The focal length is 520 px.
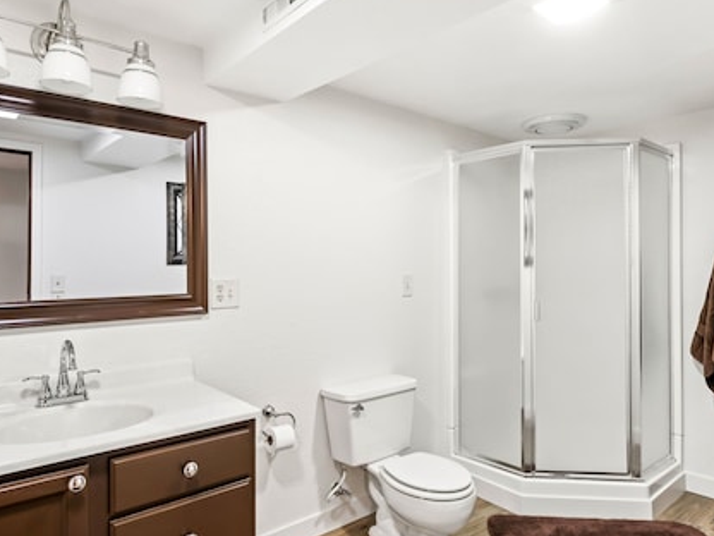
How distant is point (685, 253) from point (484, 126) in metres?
1.36

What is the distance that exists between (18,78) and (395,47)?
1.23m

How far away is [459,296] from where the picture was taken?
10.2 ft

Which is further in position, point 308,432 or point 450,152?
point 450,152

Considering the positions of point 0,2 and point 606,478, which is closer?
point 0,2

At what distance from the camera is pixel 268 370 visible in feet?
7.47

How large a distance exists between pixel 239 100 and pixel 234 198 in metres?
0.42

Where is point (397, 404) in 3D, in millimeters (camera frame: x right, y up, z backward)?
(193, -661, -2541)

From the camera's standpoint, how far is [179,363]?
2.00 m

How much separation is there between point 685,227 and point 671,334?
613 mm

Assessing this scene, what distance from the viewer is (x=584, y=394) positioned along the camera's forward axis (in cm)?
285

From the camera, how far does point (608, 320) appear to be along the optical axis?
2.81 meters

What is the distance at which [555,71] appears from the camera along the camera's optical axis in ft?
7.72

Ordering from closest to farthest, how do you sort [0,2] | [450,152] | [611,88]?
[0,2] → [611,88] → [450,152]

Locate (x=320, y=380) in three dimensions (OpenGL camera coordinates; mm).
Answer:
(-177, -531, -2466)

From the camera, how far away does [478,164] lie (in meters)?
3.05

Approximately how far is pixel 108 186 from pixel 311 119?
0.98 metres

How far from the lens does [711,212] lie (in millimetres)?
2906

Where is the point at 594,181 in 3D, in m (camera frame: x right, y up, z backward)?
(1.28, 0.47, -2.83)

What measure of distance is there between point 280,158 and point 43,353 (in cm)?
120

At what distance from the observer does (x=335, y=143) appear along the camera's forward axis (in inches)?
99.8

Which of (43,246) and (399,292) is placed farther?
(399,292)

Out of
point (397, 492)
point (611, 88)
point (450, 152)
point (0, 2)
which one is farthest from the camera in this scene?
point (450, 152)
